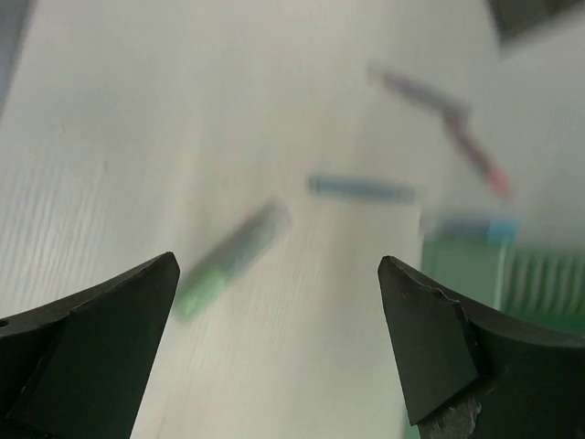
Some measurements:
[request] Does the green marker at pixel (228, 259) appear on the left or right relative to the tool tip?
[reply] Left.
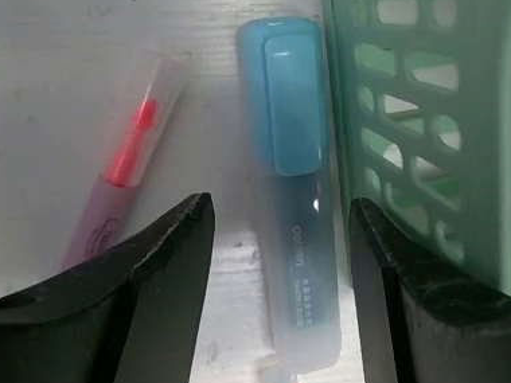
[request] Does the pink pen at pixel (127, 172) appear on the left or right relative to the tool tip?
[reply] Left.
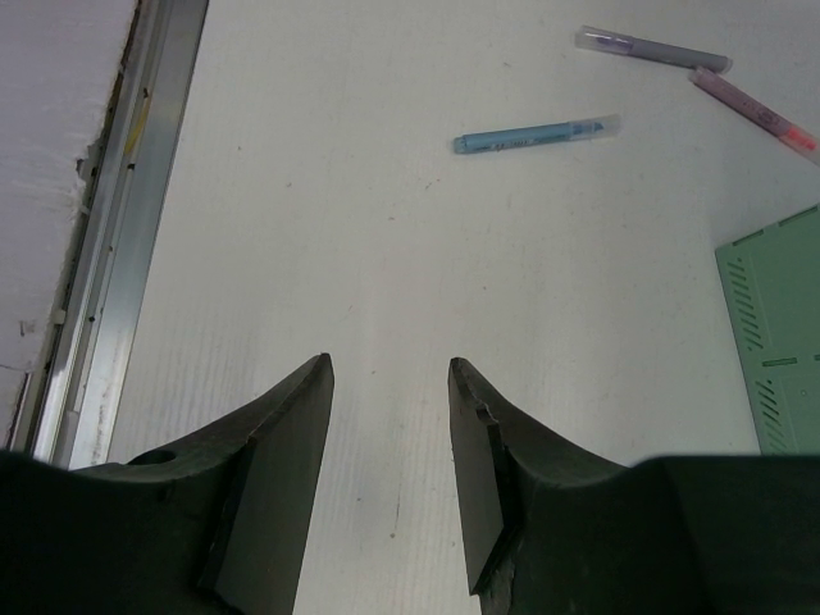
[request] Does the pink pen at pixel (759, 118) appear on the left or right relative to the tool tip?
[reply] Right.
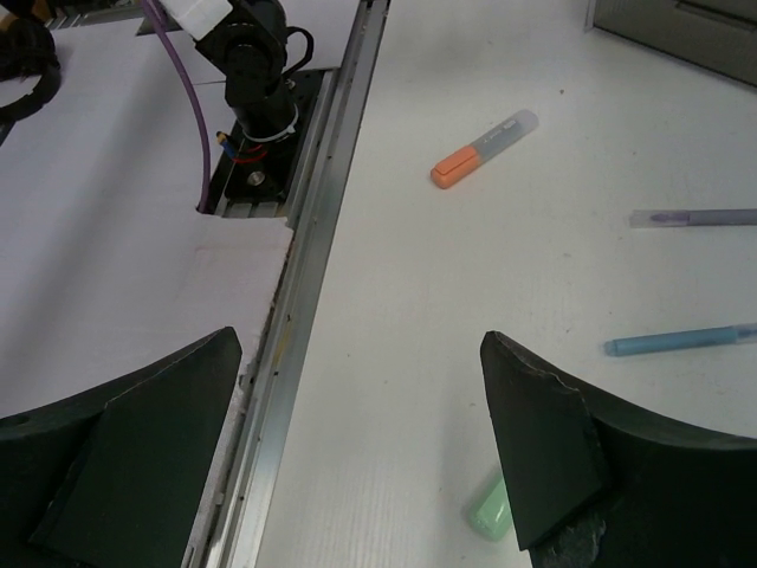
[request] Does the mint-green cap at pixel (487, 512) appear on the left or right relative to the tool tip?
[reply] Right.
